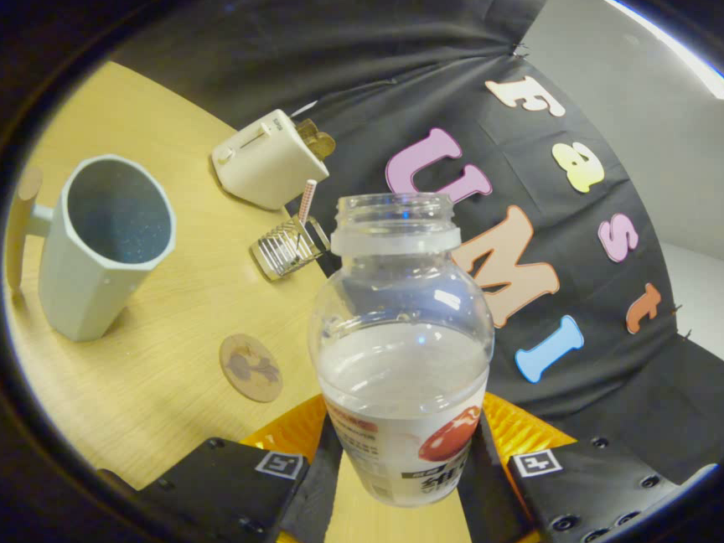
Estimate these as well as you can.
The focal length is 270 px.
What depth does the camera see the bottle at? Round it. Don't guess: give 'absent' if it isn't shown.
Approximately 8 cm
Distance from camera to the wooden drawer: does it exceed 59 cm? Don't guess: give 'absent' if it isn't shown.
absent
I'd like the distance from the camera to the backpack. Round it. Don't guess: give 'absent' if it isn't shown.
absent
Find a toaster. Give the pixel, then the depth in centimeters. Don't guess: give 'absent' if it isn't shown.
(271, 160), 42 cm
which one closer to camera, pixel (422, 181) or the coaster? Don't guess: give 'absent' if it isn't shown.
The coaster
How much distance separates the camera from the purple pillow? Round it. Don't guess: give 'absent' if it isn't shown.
absent
